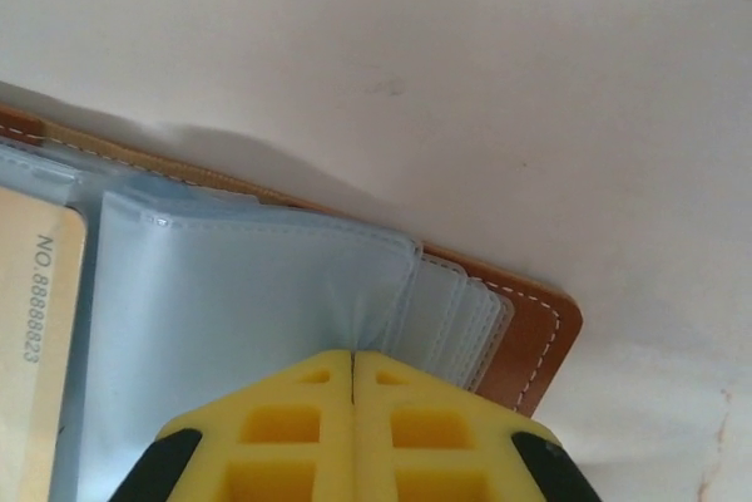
Which side of the image is free of the tan card at column 15, row 244, right or left?
=> right
I want to add a text label beside the tan card at column 15, row 244 on its side away from the gripper. Should it go to the right or left of the tan card at column 15, row 244?
=> left
